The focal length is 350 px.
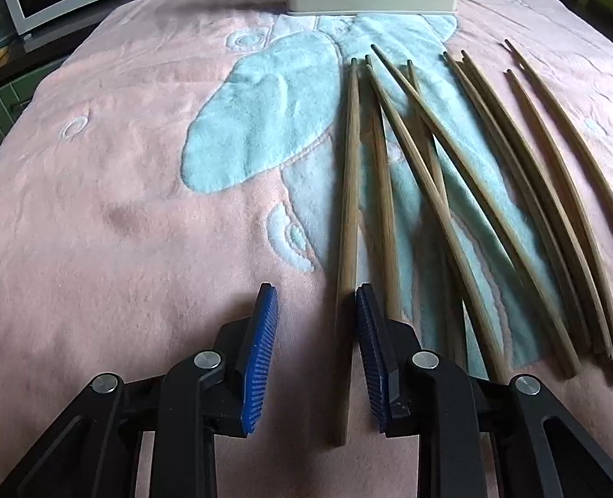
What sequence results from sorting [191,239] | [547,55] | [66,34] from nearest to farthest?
[191,239] → [547,55] → [66,34]

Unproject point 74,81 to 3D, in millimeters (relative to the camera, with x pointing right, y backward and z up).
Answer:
(-236, -258, 158)

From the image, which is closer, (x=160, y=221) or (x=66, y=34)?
(x=160, y=221)

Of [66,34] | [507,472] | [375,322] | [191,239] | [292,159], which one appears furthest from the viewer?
[66,34]

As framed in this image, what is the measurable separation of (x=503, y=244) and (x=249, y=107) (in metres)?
0.165

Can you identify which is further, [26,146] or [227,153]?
[26,146]

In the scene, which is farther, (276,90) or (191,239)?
(276,90)

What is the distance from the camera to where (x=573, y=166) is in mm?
160

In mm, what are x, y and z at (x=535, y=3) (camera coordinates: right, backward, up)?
(360, -343, 371)

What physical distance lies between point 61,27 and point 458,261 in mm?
853

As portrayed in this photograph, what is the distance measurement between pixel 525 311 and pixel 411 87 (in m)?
0.143

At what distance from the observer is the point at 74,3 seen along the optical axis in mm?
514

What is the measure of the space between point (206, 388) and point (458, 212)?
13.1 centimetres

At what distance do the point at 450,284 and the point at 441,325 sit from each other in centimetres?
1.7

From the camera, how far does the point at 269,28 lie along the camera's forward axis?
10.82 inches

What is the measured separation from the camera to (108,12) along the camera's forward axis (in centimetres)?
48.1

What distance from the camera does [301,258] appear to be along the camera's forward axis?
0.143 meters

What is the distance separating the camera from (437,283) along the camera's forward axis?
13.3cm

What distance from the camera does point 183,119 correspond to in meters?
0.200

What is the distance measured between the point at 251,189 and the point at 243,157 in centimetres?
2.4

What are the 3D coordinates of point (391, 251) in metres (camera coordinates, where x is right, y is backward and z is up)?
(0.035, -0.139, -0.001)

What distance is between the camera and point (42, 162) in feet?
0.628

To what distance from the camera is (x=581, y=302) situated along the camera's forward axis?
0.114 meters
